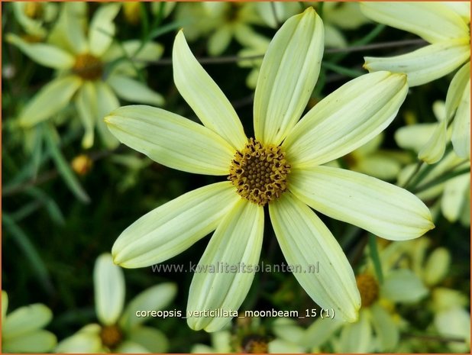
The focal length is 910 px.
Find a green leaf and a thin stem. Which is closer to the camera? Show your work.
Green leaf: at (65, 167), depth ≈ 16.5 cm
Thin stem: at (326, 51), depth ≈ 13.8 cm
Compare the depths: 13.8 < 16.5
Answer: thin stem
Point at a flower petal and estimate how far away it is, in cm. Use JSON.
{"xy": [362, 201], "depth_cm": 12.1}
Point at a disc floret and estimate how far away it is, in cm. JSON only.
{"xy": [260, 172], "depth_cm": 12.5}
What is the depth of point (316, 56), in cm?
12.0
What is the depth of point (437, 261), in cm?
18.9
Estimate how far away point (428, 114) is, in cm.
20.6
